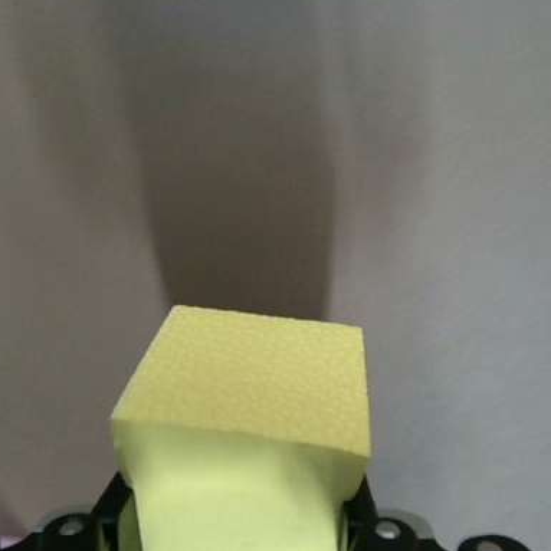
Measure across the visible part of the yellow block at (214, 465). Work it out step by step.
True span ≈ 5.4 cm
Endpoints: (117, 454), (358, 482)
Span in pixels = √((358 - 117)² + (482 - 454)²) = 243 px
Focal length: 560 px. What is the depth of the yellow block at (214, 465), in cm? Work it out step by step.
Depth = focal length · true span / span in pixels = 560 · 5.4 / 243 = 12.4 cm
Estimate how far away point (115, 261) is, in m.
0.233
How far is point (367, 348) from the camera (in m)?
0.227
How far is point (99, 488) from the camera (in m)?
0.277
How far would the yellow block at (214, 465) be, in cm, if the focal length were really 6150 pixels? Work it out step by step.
Depth = focal length · true span / span in pixels = 6150 · 5.4 / 243 = 136.7 cm
